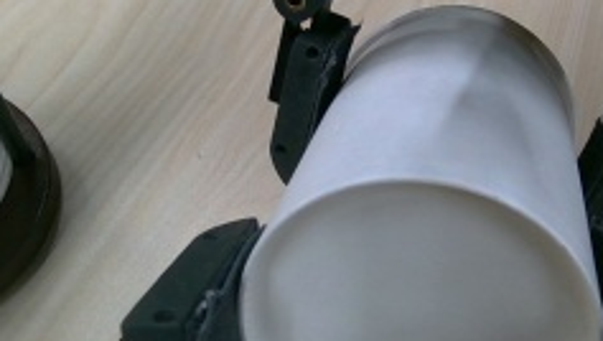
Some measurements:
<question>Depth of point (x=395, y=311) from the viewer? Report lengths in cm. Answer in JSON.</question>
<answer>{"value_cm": 7.8}</answer>
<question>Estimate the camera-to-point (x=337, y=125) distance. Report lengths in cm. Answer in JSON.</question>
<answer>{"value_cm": 9.0}</answer>
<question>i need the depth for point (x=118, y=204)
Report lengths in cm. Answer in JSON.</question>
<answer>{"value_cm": 21.9}</answer>
